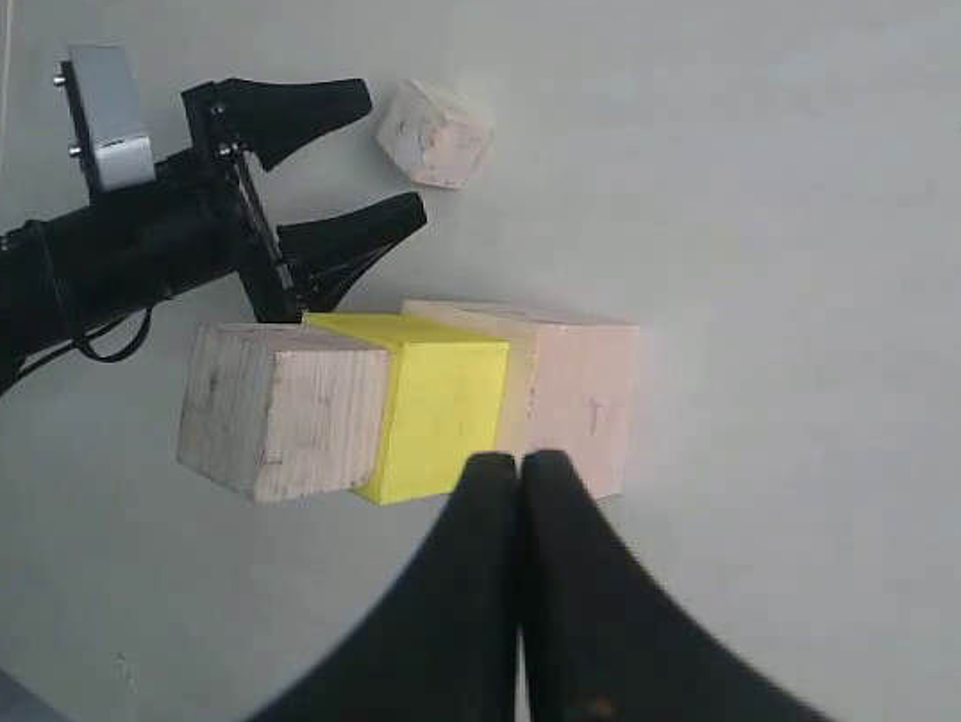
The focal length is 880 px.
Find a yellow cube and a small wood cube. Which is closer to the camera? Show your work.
Yellow cube: pixel (449, 370), depth ≈ 35.1 cm
Small wood cube: pixel (283, 419), depth ≈ 29.6 cm
Compare the depths: 29.6 < 35.1
Closer to the camera: small wood cube
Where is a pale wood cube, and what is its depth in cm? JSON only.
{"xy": [572, 365], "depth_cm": 39.1}
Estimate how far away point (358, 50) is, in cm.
56.7
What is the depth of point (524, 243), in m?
0.473
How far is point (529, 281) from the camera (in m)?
0.469
